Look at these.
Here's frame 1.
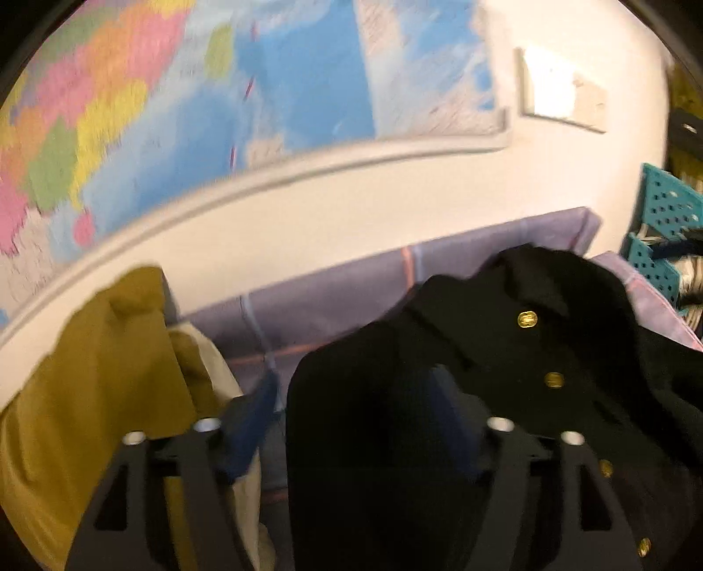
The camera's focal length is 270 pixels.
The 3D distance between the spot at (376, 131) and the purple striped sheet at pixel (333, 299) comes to 153 millimetres.
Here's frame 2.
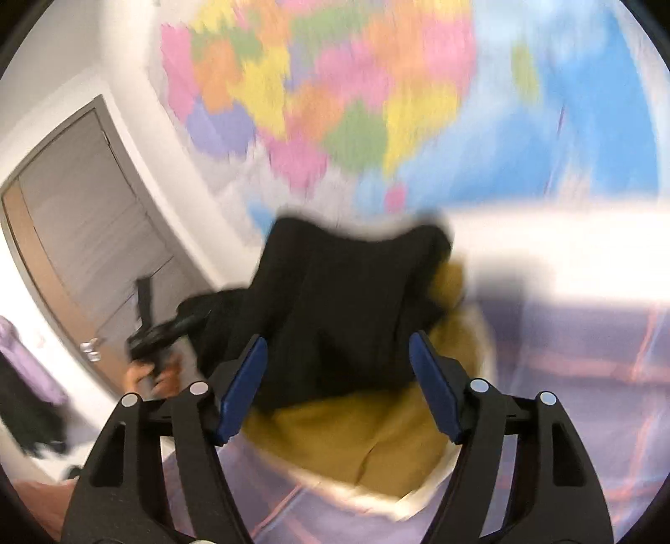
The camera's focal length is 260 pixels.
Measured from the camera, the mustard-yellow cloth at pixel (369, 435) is 147 millimetres away.
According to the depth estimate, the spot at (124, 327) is 938 millimetres from the camera.
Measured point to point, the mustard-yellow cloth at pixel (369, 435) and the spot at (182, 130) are 650 millimetres apart.
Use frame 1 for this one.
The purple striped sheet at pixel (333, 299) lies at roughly 252 millimetres from the camera.
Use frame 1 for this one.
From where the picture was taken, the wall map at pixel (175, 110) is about 127 millimetres away.
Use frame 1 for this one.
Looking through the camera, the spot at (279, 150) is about 175 millimetres away.
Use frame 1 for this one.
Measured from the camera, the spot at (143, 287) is 187 millimetres away.
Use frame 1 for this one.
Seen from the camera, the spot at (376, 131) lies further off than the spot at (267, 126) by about 25 millimetres.
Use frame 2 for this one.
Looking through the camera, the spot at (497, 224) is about 191 millimetres away.
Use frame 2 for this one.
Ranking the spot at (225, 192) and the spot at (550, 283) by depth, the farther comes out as the spot at (225, 192).
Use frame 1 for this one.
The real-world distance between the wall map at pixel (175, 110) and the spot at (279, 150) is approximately 89 millimetres.
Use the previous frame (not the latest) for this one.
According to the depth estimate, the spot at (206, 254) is 205 millimetres from the camera.
